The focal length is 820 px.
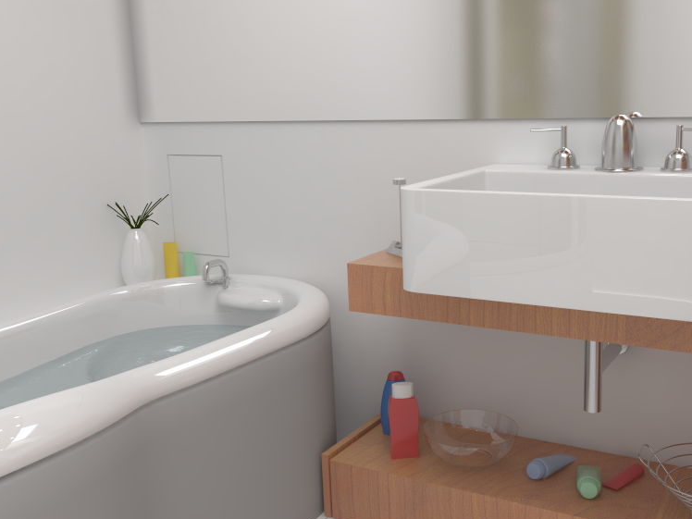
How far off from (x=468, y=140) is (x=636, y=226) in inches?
31.6

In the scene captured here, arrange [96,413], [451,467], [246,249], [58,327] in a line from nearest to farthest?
[96,413], [451,467], [58,327], [246,249]

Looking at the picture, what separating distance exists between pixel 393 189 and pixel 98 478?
1186mm

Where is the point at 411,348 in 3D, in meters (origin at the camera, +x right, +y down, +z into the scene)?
(0.19, 0.26, 2.40)

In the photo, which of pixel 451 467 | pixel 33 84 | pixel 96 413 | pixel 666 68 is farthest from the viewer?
pixel 33 84

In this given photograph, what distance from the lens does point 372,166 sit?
2.35 meters

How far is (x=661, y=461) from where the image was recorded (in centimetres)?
206

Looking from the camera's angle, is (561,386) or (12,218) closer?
(561,386)

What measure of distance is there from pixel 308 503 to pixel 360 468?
0.58 feet

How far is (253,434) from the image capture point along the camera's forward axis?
198 centimetres

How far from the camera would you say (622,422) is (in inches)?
82.6

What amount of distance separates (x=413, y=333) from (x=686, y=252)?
42.8 inches

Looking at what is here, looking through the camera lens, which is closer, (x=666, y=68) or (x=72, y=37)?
(x=666, y=68)

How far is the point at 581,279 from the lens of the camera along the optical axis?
1.52m

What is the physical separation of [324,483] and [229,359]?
528 millimetres

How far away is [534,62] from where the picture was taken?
203 cm

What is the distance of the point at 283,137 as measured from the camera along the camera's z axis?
2505 millimetres

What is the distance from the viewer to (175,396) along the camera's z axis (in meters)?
1.78

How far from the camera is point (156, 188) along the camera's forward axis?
2.83 m

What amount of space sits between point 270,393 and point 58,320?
678 millimetres

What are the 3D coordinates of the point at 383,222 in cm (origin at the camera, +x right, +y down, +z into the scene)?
(11, -11, 237)

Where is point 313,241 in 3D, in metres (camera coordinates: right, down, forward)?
(-0.10, -0.05, 2.52)

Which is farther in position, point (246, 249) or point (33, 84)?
point (246, 249)
